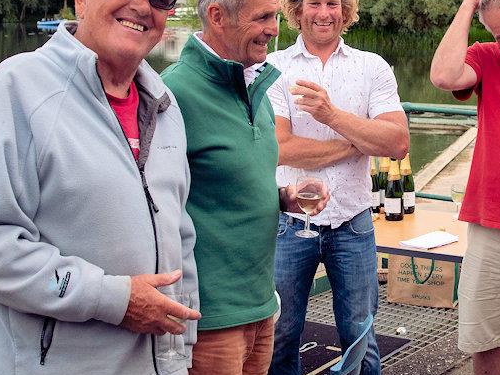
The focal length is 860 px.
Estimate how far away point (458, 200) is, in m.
4.703
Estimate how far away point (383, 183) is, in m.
5.387
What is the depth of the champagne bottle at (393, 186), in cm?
523.4
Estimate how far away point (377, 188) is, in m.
5.428
